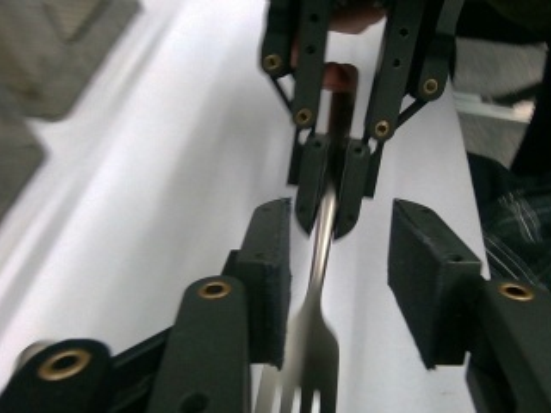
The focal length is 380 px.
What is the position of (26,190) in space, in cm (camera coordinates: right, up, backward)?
(-13.9, 0.9, -22.2)

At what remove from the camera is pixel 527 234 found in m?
0.27

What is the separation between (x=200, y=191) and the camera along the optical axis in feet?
0.73

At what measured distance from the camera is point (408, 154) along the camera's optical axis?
0.796ft

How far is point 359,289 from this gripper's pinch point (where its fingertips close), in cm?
8.7

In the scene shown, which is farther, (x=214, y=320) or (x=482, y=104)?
(x=482, y=104)

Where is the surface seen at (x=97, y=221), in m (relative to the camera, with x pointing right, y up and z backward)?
(-0.096, -0.008, -0.211)

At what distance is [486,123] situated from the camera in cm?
126.6

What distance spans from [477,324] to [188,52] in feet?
0.96

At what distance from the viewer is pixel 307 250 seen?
201 millimetres

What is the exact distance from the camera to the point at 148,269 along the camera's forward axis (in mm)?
195

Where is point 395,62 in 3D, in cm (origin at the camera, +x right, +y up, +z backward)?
(4.3, 5.2, -13.1)

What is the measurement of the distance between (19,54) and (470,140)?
129.4 centimetres

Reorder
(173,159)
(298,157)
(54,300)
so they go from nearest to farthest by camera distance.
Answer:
(298,157) < (54,300) < (173,159)

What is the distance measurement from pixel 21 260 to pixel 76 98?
11.9 cm

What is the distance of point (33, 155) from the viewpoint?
8.84 inches

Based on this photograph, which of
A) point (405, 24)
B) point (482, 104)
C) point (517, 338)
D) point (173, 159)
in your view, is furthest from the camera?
point (482, 104)

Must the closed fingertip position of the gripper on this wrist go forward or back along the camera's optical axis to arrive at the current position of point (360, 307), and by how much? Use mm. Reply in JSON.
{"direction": "forward", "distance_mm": 71}

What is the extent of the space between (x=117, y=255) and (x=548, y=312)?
0.622ft

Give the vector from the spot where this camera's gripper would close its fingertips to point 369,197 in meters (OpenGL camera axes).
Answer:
(0.020, 0.011, -0.041)

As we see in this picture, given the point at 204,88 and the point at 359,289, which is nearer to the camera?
the point at 359,289

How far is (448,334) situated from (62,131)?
25.5 centimetres

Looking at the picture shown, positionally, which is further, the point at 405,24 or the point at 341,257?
the point at 341,257

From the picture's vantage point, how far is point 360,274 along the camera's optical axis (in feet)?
0.64

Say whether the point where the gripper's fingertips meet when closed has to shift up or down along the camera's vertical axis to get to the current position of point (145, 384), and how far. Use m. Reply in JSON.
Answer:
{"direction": "down", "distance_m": 0.020}

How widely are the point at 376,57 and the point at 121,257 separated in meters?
0.24

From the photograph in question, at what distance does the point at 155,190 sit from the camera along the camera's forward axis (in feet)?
0.73
